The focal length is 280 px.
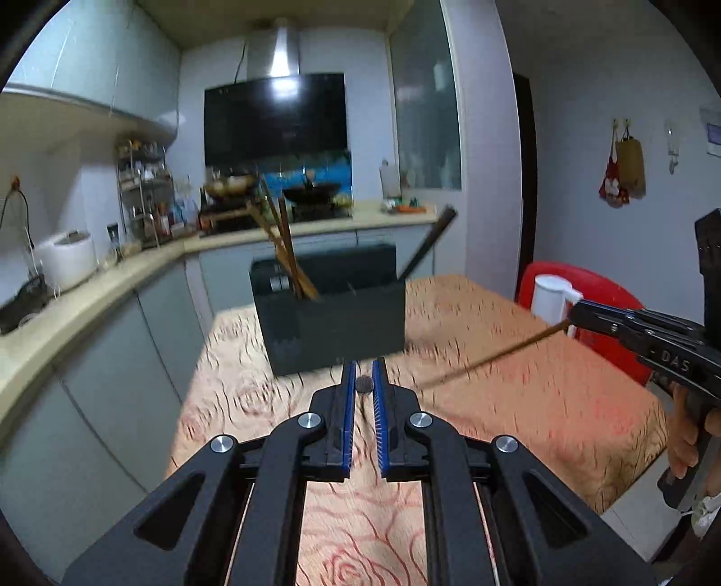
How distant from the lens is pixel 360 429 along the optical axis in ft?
0.968

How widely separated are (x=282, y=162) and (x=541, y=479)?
1.784 meters

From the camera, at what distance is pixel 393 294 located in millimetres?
389

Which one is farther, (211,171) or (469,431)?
(211,171)

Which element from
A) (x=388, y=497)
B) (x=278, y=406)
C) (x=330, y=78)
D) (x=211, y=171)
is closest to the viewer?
(x=388, y=497)

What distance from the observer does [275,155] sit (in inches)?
54.68

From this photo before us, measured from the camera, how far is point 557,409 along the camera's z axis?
27.2cm

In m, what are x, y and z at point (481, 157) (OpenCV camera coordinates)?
(0.480, -0.561, 0.926)

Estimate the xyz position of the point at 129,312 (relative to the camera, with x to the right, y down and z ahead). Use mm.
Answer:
(-693, 38, 622)

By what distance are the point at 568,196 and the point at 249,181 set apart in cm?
224.2

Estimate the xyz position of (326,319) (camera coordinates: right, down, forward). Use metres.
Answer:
(-0.045, 0.027, 0.373)

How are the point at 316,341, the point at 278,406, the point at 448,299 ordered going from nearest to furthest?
the point at 278,406
the point at 316,341
the point at 448,299

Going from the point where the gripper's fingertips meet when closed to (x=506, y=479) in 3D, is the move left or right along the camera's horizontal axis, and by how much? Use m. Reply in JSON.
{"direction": "right", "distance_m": 0.035}

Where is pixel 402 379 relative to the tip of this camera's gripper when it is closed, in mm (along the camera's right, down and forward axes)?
(59, 77, 242)

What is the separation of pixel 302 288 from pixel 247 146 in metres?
1.419

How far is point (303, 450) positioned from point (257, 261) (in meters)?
0.359

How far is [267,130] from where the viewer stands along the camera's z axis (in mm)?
1314

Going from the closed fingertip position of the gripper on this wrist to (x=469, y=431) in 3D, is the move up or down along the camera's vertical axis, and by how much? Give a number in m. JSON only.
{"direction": "down", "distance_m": 0.115}

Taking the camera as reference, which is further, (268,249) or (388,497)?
(268,249)

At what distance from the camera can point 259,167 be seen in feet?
4.882

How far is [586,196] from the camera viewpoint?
4.748 ft

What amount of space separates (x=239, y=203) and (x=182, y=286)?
0.468 m

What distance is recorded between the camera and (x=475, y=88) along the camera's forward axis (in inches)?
31.69

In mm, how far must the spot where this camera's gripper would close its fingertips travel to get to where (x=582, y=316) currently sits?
163

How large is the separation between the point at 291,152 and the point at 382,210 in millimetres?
632

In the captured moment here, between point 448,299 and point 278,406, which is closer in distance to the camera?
point 278,406

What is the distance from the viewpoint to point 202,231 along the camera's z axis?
1.346 metres
